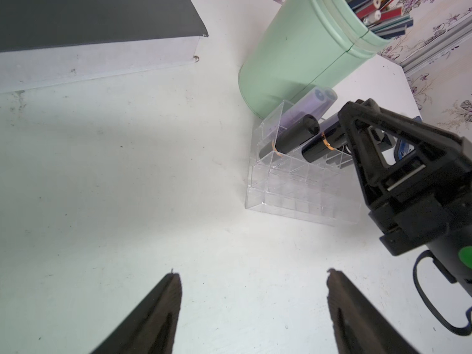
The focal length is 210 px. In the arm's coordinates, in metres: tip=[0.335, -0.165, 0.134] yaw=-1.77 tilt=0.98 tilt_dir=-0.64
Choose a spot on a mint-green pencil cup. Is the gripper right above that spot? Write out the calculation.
Mint-green pencil cup: pixel (317, 41)
Where the gripper would land: (184, 267)
Gap right in the picture ≈ 0.064 m
Gap up in the picture ≈ 0.174 m
Picture right, in the arm's axes = (cos(yaw), sin(yaw)) = (cos(-1.77), sin(-1.77)) = (-0.198, -0.980)
Picture up, in the arm's axes = (-sin(yaw), cos(yaw)) = (0.980, -0.198)
Move = gap right · picture right + gap up · picture up = 0.064 · (-0.198, -0.980) + 0.174 · (0.980, -0.198) = (0.158, -0.097) m
Target = tip + move = (0.335, -0.165) + (0.158, -0.097) = (0.493, -0.262) m
Distance to move = √(0.158² + (-0.097)²) = 0.185 m
Lined up (within 0.02 m)? 0.185 ≥ 0.02, so no
